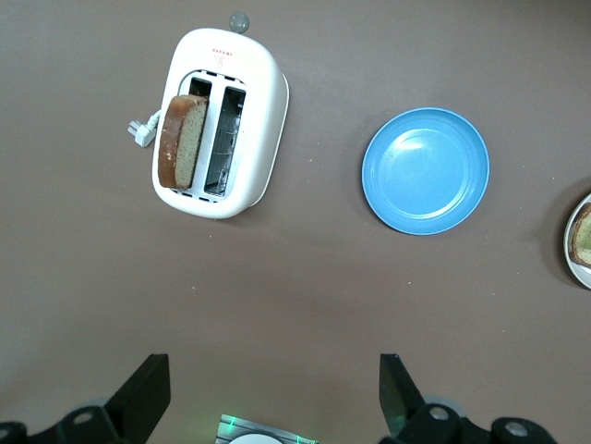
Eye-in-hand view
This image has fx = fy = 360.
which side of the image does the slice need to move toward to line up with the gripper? right
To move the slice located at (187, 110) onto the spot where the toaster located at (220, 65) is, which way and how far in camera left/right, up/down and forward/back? right 1.0 inches, up 2.6 inches, forward 1.6 inches
